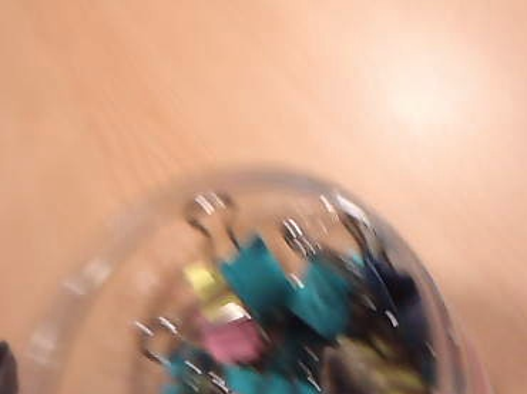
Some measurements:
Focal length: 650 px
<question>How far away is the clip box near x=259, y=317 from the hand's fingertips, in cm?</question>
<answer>The gap is 9.5 cm.</answer>
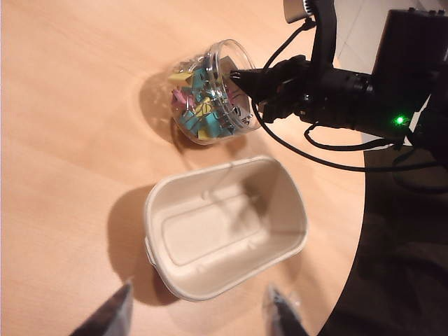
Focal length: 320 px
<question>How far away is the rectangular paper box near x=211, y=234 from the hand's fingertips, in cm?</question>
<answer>The gap is 25.5 cm.</answer>
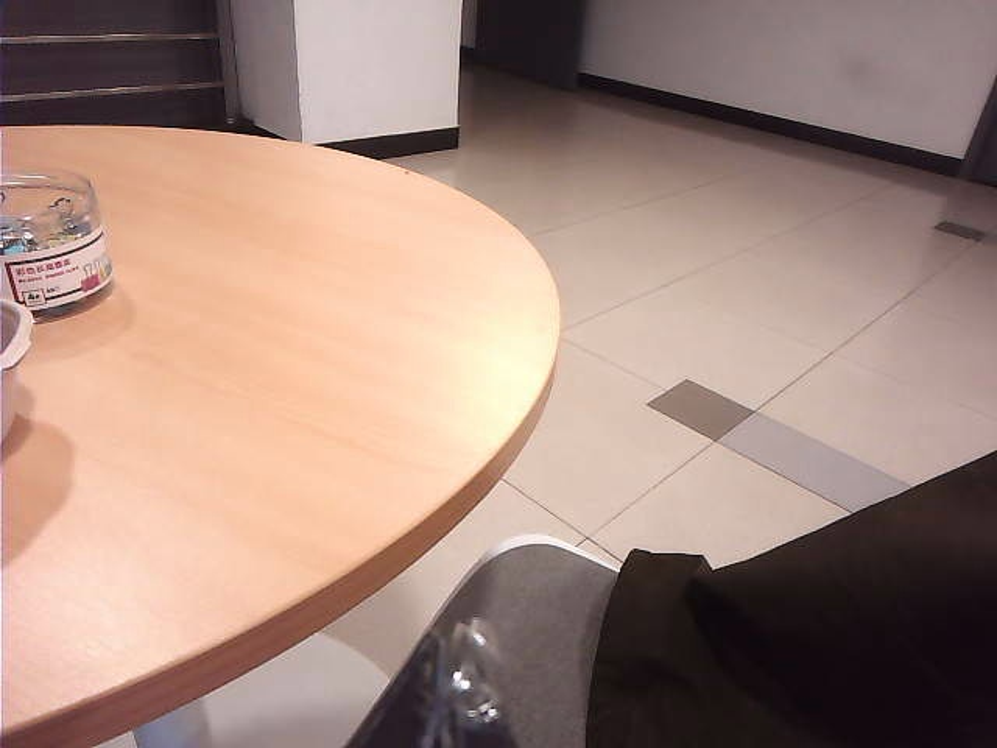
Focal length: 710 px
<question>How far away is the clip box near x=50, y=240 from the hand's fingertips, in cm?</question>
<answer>The gap is 43.5 cm.</answer>
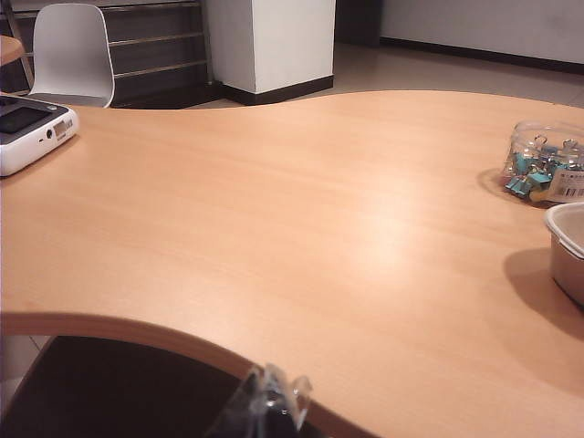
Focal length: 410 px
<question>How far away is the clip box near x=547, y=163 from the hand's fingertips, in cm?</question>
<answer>The gap is 44.0 cm.</answer>
